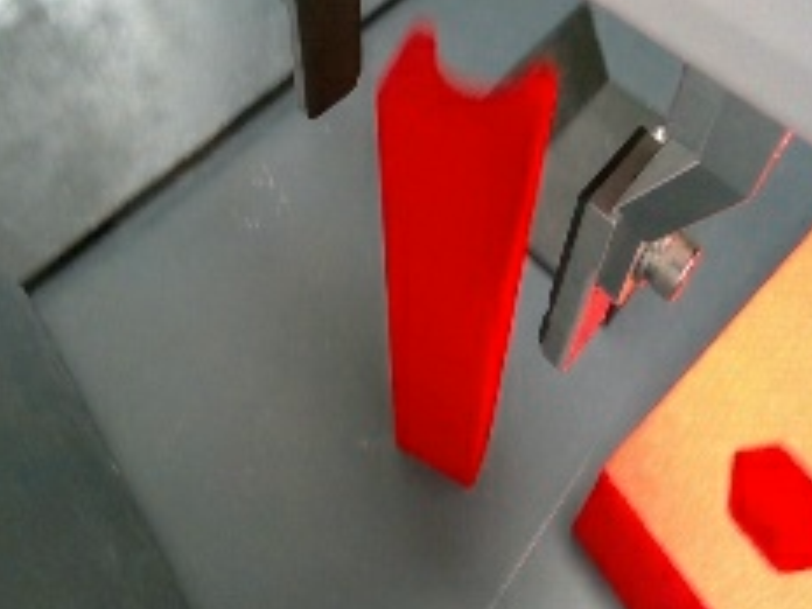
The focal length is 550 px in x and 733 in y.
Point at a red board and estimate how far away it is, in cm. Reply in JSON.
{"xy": [460, 166], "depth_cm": 12.9}
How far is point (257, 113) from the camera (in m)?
0.353
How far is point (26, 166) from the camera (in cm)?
28.5
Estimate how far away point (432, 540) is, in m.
0.233
